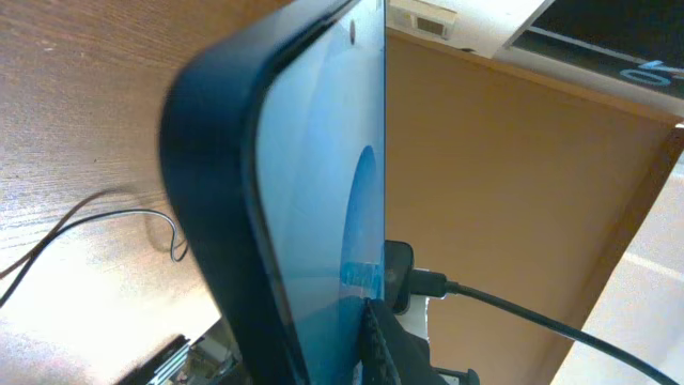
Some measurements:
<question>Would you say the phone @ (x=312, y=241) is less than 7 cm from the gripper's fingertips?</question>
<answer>Yep</answer>
